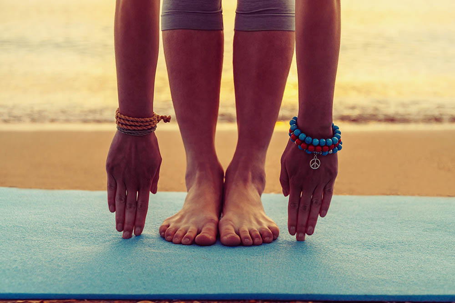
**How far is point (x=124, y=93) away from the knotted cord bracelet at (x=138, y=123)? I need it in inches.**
roughly 2.1 in

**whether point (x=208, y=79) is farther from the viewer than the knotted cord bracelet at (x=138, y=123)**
yep

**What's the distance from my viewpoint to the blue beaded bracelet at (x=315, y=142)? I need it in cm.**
Maybe 100.3 cm.

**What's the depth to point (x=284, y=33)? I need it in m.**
About 1.194 m from the camera.

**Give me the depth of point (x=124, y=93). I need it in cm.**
Estimated at 102.9 cm.

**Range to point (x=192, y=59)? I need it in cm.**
About 117.6 cm from the camera.

